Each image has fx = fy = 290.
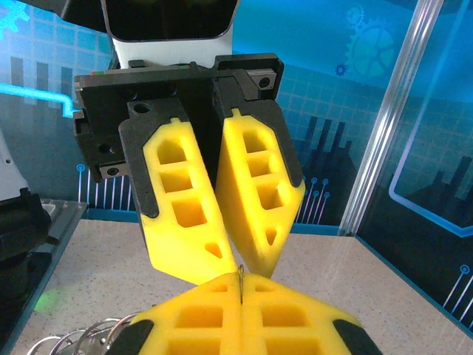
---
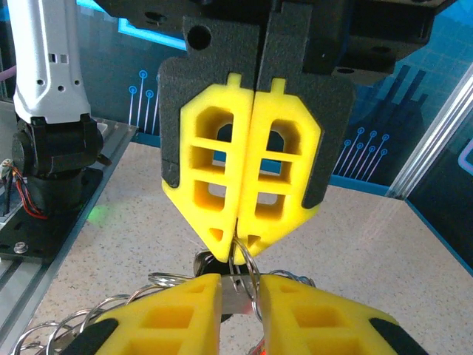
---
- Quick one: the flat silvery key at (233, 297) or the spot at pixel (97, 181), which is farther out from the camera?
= spot at pixel (97, 181)
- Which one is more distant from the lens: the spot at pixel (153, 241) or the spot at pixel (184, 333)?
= spot at pixel (153, 241)
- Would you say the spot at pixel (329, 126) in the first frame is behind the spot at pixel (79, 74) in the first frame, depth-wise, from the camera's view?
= Yes
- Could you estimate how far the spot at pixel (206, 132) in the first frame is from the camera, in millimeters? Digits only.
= 144
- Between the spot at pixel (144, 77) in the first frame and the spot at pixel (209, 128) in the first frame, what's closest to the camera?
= spot at pixel (144, 77) in the first frame
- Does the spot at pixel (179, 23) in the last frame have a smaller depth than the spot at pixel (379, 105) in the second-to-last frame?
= Yes
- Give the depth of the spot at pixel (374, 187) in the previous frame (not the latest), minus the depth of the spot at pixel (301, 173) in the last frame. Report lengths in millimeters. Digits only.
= 736
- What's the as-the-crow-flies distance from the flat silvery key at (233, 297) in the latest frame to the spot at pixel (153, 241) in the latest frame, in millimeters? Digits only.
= 330
